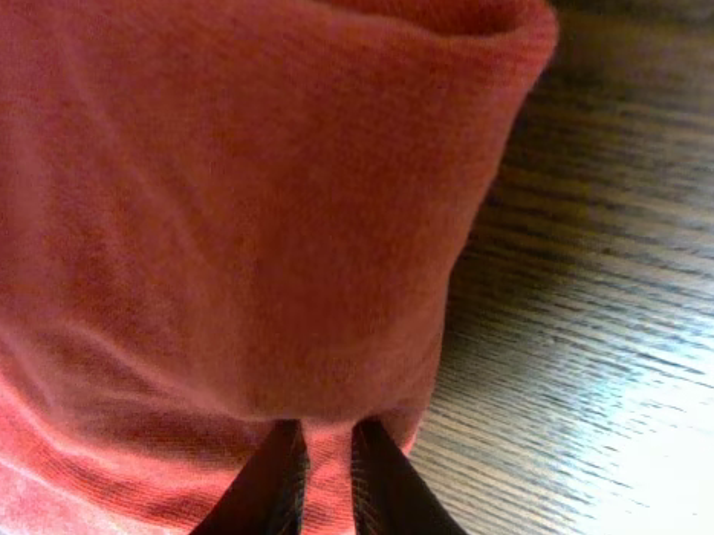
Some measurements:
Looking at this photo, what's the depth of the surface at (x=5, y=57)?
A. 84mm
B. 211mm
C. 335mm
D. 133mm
A
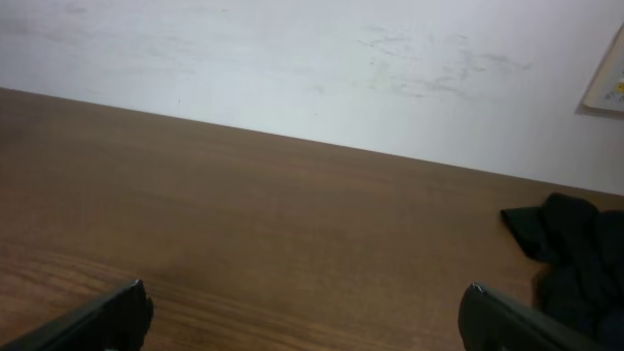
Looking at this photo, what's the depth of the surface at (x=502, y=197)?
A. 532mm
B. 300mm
A
